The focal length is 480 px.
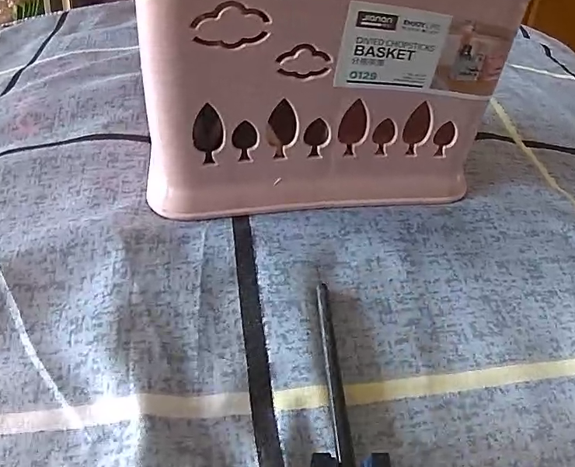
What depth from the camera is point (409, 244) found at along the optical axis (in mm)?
184

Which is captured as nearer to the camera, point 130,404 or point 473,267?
point 130,404

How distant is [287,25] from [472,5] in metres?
0.07

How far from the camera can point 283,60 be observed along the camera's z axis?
0.529 feet

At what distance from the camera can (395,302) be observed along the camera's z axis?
0.532 feet

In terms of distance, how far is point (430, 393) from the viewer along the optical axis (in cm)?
13.5

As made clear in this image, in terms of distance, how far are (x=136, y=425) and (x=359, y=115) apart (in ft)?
0.44

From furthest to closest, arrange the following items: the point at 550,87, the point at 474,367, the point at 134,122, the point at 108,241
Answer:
the point at 550,87 → the point at 134,122 → the point at 108,241 → the point at 474,367

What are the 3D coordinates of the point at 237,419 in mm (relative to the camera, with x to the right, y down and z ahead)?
(-15, 52, 127)

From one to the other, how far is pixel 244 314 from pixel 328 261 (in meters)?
0.04

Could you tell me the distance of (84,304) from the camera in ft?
0.51

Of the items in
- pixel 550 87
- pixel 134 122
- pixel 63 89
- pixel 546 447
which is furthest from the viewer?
pixel 550 87

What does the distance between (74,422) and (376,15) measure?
0.527 ft

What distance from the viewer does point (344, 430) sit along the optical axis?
0.12 metres

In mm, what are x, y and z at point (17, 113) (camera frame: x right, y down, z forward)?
(-169, -84, 261)

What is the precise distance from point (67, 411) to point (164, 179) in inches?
3.86

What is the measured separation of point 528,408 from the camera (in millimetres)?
132

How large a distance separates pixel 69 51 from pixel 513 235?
348mm

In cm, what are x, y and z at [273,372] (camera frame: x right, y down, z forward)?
(-0.4, 4.1, 13.9)

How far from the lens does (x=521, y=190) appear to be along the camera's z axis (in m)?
0.22

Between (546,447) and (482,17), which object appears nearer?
(546,447)

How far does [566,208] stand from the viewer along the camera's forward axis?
215mm
